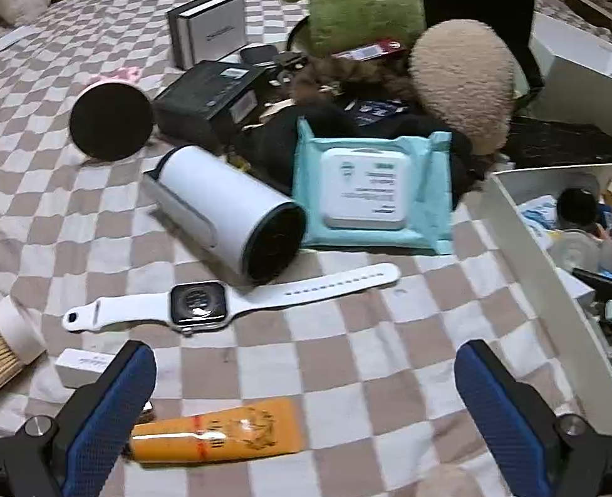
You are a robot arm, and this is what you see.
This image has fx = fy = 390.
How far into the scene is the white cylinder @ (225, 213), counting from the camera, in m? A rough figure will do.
about 0.26 metres
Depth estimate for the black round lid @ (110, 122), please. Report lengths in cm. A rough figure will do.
about 35 centimetres
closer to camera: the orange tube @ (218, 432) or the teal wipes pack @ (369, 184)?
the orange tube
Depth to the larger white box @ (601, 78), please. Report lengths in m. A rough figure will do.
about 0.38 metres
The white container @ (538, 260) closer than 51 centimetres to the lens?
yes
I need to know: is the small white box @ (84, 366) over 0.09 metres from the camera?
yes
